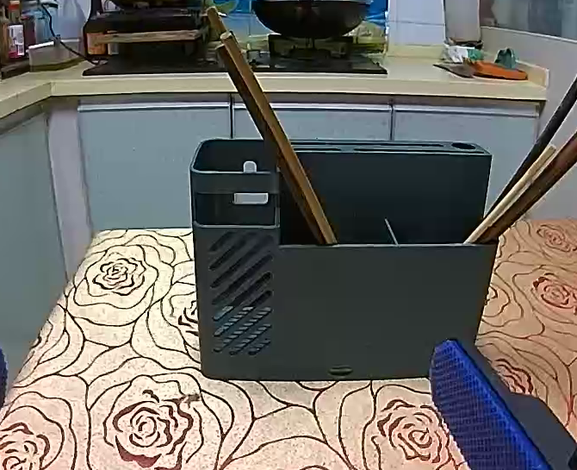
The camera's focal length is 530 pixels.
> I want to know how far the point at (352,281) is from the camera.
35.5 cm
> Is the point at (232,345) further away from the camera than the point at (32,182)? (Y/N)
N
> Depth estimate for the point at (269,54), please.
140.8 cm
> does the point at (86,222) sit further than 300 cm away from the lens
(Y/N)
N
